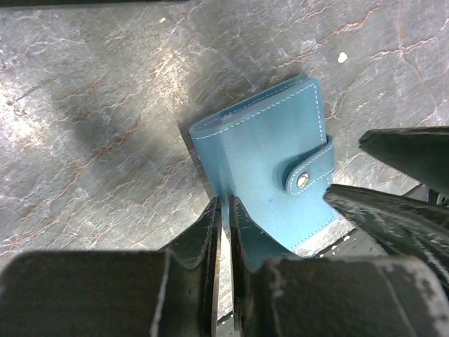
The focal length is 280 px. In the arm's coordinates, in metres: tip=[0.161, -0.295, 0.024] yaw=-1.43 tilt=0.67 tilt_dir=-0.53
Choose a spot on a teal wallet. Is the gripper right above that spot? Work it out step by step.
Teal wallet: pixel (265, 147)
Spot straight below the gripper: (212, 193)
Offset right in the picture ~ 0.023 m
Offset up in the picture ~ 0.030 m
Picture right, in the arm's axes = (cos(yaw), sin(yaw)) = (cos(-1.43), sin(-1.43)) = (0.140, -0.990)
Picture up, in the arm's axes = (-sin(yaw), cos(yaw)) = (0.990, 0.140)
Move = offset right * picture right + offset up * picture up = 0.023 * (0.140, -0.990) + 0.030 * (0.990, 0.140) = (0.033, -0.019) m
Target = tip + move = (0.161, -0.295) + (0.033, -0.019) = (0.194, -0.314) m
Length of the move = sqrt(0.033**2 + (-0.019)**2) = 0.038 m
Lined up (within 0.02 m)? 0.038 >= 0.02, so no
